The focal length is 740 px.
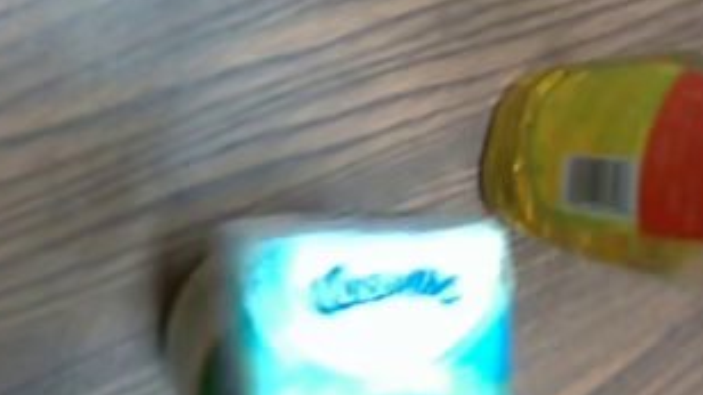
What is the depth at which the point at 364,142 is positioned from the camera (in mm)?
243

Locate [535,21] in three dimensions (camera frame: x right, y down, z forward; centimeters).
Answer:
(6.5, -6.2, 26.0)

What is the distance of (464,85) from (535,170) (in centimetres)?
4.2

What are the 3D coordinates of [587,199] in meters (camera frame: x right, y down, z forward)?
(0.066, 0.001, 0.208)

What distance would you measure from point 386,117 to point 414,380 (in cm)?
12.7

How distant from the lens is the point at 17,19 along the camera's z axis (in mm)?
204

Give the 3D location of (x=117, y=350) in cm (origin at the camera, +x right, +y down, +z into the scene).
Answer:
(-7.0, 4.6, 22.3)

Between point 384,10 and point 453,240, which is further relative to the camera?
point 384,10

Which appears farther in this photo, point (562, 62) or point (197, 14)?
point (562, 62)

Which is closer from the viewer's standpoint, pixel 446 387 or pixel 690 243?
pixel 446 387

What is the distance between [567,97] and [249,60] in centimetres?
9.8

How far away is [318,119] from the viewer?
0.24 metres

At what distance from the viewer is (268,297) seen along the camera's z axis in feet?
0.40

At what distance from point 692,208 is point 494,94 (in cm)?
9.7

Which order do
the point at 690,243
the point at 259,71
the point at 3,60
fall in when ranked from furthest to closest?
1. the point at 259,71
2. the point at 3,60
3. the point at 690,243

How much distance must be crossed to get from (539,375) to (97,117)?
18.0 centimetres

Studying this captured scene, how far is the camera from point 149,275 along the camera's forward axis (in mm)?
224

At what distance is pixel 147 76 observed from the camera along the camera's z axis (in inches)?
8.55

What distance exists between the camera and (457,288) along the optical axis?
0.437ft

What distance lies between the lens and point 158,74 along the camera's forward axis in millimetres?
218

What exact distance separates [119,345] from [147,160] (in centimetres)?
5.6

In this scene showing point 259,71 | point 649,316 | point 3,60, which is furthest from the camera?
point 649,316

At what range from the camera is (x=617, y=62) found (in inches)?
8.80
